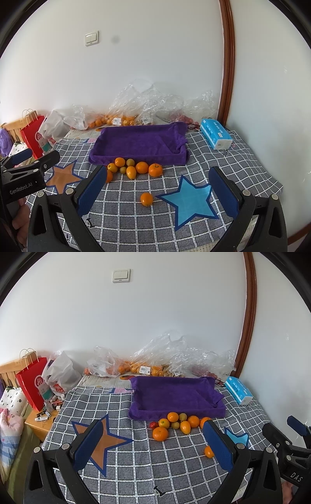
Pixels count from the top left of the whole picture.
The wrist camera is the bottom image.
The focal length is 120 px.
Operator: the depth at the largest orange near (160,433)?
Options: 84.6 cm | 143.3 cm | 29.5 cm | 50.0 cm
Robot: 29.5 cm
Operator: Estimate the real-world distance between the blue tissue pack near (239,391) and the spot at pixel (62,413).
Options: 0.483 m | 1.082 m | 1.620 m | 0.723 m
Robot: 0.723 m
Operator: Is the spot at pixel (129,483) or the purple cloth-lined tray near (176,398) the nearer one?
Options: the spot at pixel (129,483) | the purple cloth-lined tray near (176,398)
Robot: the spot at pixel (129,483)
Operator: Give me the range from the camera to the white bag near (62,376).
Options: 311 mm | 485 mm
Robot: 485 mm
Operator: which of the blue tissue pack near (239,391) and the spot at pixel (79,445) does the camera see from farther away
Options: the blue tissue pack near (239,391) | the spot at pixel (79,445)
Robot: the blue tissue pack near (239,391)
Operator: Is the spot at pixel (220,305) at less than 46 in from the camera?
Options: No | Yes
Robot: Yes
